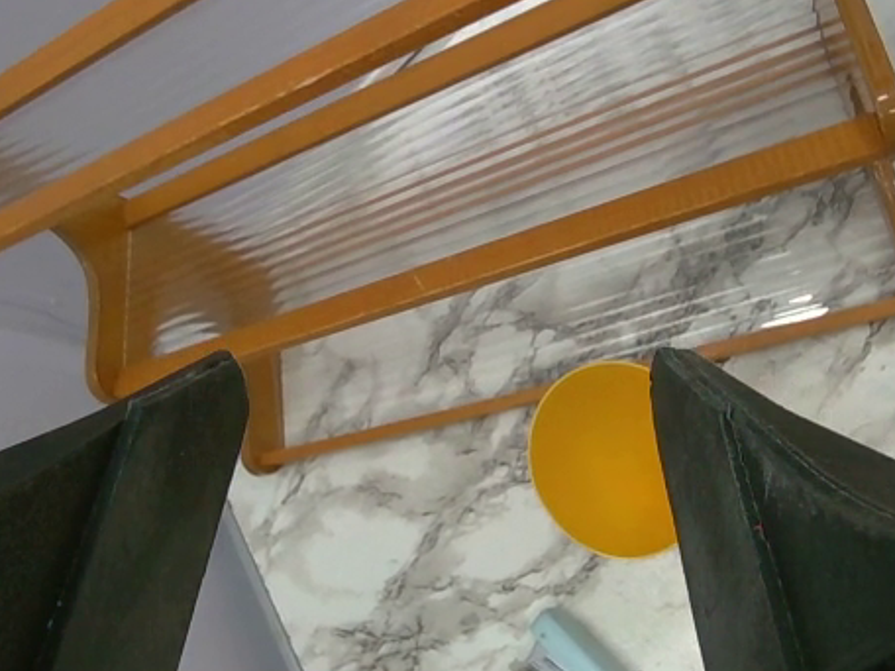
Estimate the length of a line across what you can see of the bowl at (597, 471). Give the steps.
Physical span ≈ 8.1 cm
Edge pixels: (581, 367), (611, 557)
Span in the image = √((611 - 581)² + (557 - 367)²) = 192 px
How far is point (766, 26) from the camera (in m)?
0.521
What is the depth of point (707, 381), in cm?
12.2
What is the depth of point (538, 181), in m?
0.579
